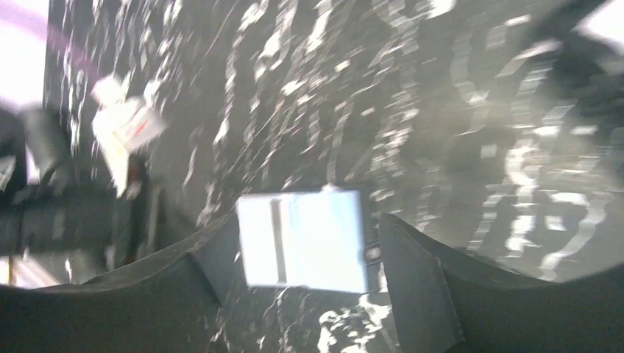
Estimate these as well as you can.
Depth-wise, the point at (251, 243) or the point at (413, 293): which comes first?

the point at (413, 293)

Please estimate how far the point at (15, 202) lies from the point at (315, 70). A rough figure will do. Say it as you would aloud.

twenty-six centimetres

Tell me the distance from the viewpoint to the point at (168, 204). A rough figure will do. Say it as you would aloud.

twenty-eight centimetres

Give the depth of the point at (315, 70) relative to the camera. A rough figure will do. Say it as you would aloud.

thirty centimetres

Find the real distance, not the image one, between the point at (361, 40) and the point at (279, 252). A rough figure will do. Say it as you would aloud.

twenty-two centimetres

The point at (279, 252) closer than 20 centimetres to the lens? (yes/no)

no

